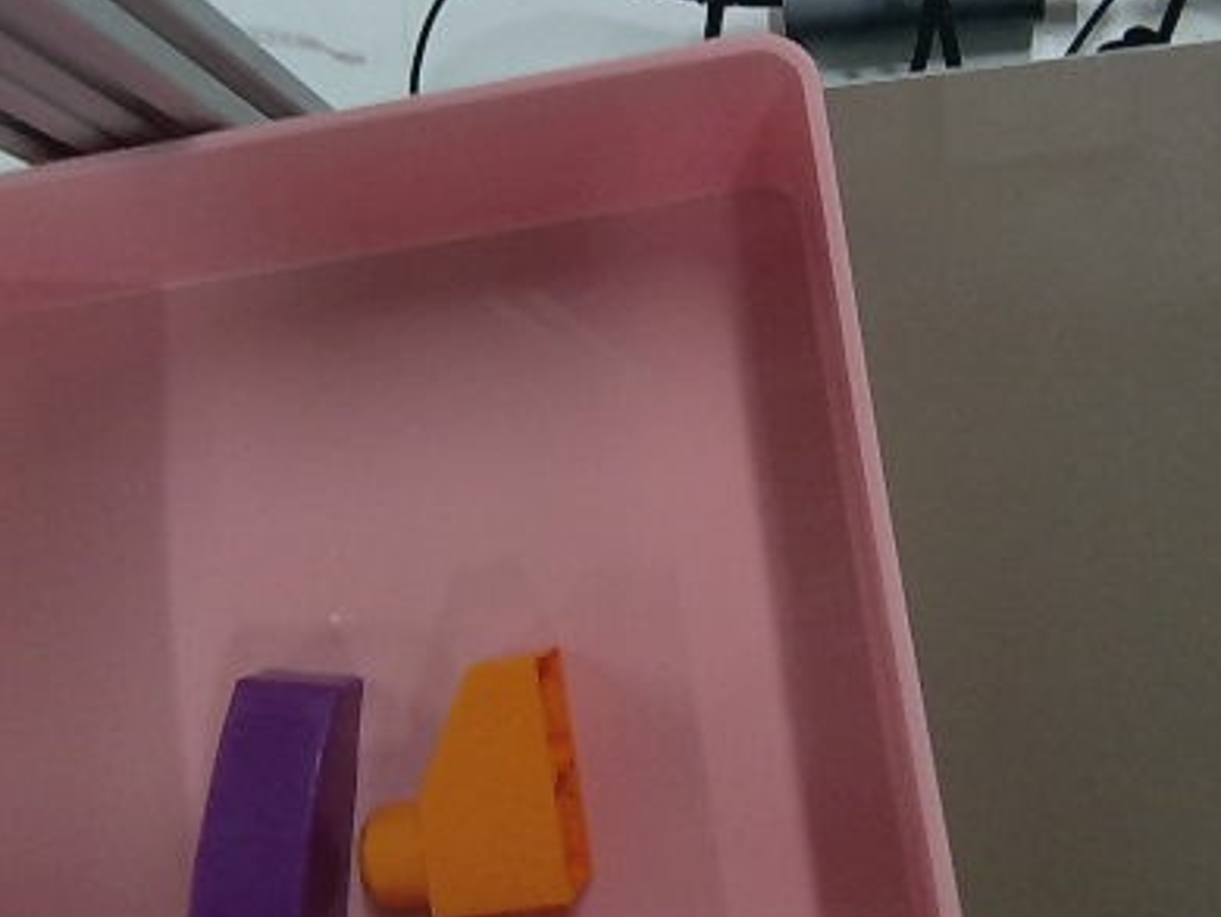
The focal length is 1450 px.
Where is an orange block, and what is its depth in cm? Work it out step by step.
Location: (496, 834)
Opposite edges: (453, 709), (483, 914)
Apparent size = √((483 - 453)² + (914 - 709)²) = 207 px
Physical size ≈ 5.2 cm
Distance from the camera = focal length · physical size / apparent size = 1450 · 5.2 / 207 = 36.4 cm
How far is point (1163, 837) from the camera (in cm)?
38.4
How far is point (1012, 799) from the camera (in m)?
0.391
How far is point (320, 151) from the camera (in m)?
0.365
